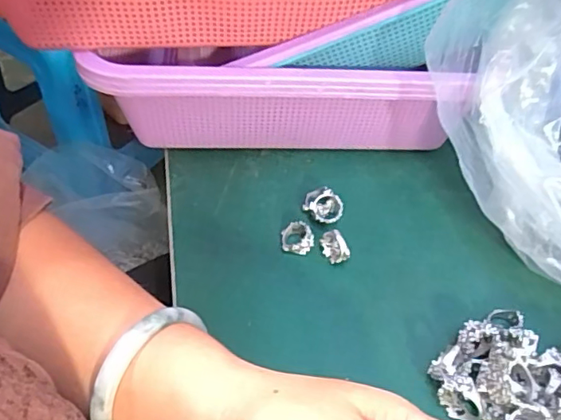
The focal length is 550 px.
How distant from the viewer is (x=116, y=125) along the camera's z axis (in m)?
1.208

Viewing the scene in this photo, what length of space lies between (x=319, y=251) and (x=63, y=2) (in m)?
0.216

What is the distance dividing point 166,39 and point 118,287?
0.172 metres

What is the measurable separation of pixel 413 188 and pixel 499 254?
83 mm

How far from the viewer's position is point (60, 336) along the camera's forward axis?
0.245 meters

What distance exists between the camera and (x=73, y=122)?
3.598 ft

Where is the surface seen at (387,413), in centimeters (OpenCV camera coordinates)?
(4.2, 8.1, 21.3)

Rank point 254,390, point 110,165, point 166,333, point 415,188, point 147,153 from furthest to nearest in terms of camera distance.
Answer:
point 147,153 → point 110,165 → point 415,188 → point 166,333 → point 254,390

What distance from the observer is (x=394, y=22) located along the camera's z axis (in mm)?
358

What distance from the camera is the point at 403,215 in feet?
1.344

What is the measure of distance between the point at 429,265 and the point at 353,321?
77mm

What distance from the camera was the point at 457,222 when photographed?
40.9 cm

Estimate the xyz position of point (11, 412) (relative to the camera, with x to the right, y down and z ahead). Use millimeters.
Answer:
(-84, 64, 173)

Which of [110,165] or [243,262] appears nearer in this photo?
[243,262]

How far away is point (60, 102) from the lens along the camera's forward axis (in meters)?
1.081

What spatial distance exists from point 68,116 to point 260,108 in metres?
0.820

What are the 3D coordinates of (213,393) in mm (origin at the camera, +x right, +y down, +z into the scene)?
(-26, 73, 215)

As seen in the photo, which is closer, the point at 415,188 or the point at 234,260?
the point at 234,260

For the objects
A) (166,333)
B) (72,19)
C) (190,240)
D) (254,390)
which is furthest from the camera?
(190,240)

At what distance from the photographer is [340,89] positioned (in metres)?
0.363

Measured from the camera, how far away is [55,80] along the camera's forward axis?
106.1 centimetres

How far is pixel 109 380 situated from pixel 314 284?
16.5 centimetres

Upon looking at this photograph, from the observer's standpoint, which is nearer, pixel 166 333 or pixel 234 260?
pixel 166 333
